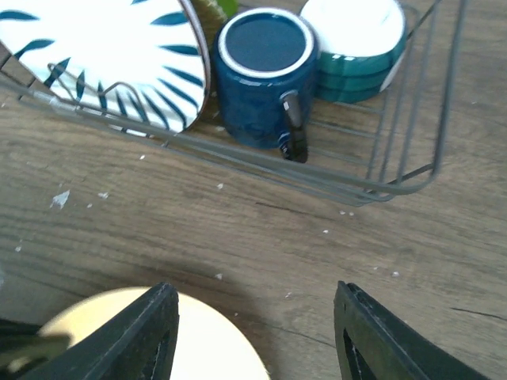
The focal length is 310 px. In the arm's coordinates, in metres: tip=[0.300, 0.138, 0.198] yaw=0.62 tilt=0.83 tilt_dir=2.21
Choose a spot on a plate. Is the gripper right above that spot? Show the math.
Plate: at (81, 47)
Going straight down, the gripper lands at: (261, 312)
Error right in the image ≈ -0.150 m
Error up in the image ≈ 0.207 m
Image right, in the arm's axes = (cos(yaw), sin(yaw)) = (cos(0.62), sin(0.62)) = (0.814, 0.581)
Image up, in the arm's axes = (-sin(yaw), cos(yaw)) = (-0.581, 0.814)
Move = error right × image right + error up × image up = -0.150 × (0.814, 0.581) + 0.207 × (-0.581, 0.814) = (-0.242, 0.081) m
Goal = tip + move = (0.300, 0.138) + (-0.242, 0.081) = (0.058, 0.219) m
Length of the move = √((-0.242)² + 0.081²) = 0.255 m
Lined up (within 0.02 m)? 0.255 ≥ 0.02, so no
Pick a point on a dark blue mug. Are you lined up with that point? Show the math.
Dark blue mug: at (266, 47)
Going straight down, the gripper lands at: (261, 312)
Error right in the image ≈ 0.006 m
Error up in the image ≈ 0.182 m
Image right, in the arm's axes = (cos(yaw), sin(yaw)) = (cos(0.62), sin(0.62)) = (0.814, 0.581)
Image up, in the arm's axes = (-sin(yaw), cos(yaw)) = (-0.581, 0.814)
Move = error right × image right + error up × image up = 0.006 × (0.814, 0.581) + 0.182 × (-0.581, 0.814) = (-0.101, 0.152) m
Goal = tip + move = (0.300, 0.138) + (-0.101, 0.152) = (0.199, 0.290) m
Length of the move = √((-0.101)² + 0.152²) = 0.182 m
Lined up (within 0.02 m)? 0.182 ≥ 0.02, so no
